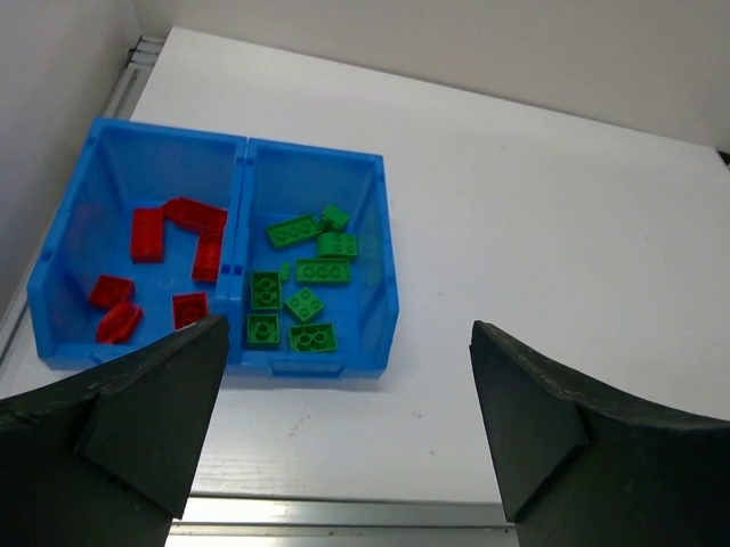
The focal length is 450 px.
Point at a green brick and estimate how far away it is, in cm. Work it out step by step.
Location: (305, 336)
Opposite edges: (290, 337), (334, 337)
Size in the image = 334 - 290 = 44 px
Physical size: about 4.8 cm
Distance from the camera = focal length * physical size / size in the image = 450 * 4.8 / 44 = 49.1 cm
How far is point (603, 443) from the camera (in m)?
0.066
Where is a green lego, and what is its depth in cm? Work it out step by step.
Location: (313, 270)
Opposite edges: (295, 271), (349, 271)
Size in the image = 349 - 295 = 54 px
Physical size: about 6.3 cm
Distance from the camera = focal length * physical size / size in the image = 450 * 6.3 / 54 = 52.5 cm
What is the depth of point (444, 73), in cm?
81.1
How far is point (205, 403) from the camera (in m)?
0.130
